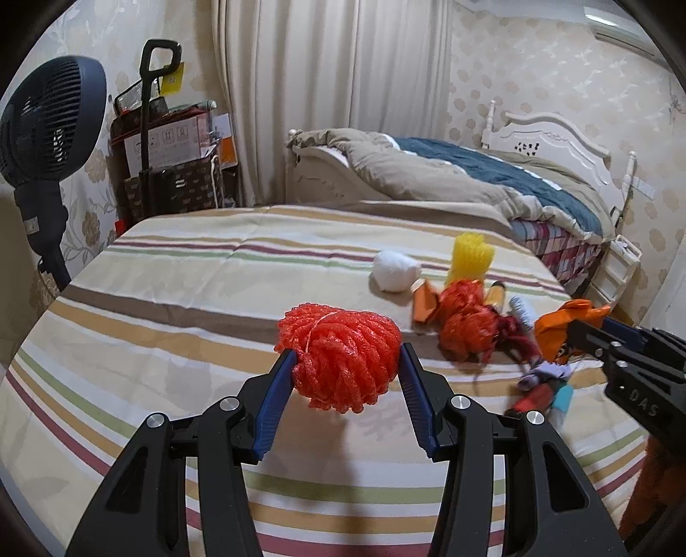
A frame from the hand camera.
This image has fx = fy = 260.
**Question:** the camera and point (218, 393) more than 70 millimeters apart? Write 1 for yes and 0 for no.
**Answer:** 1

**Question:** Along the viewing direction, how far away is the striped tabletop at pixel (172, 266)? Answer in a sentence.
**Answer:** From where the picture was taken, the striped tabletop at pixel (172, 266) is about 291 millimeters away.

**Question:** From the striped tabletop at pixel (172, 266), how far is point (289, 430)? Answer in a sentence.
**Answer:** The striped tabletop at pixel (172, 266) and point (289, 430) sit about 263 millimeters from each other.

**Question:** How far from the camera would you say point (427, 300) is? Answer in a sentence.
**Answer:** Measured from the camera, point (427, 300) is 239 millimeters away.

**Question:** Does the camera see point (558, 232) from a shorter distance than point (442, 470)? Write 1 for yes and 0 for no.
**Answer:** 0

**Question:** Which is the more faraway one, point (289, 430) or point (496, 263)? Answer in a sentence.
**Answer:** Between point (289, 430) and point (496, 263), the one lying at greater depth is point (496, 263).

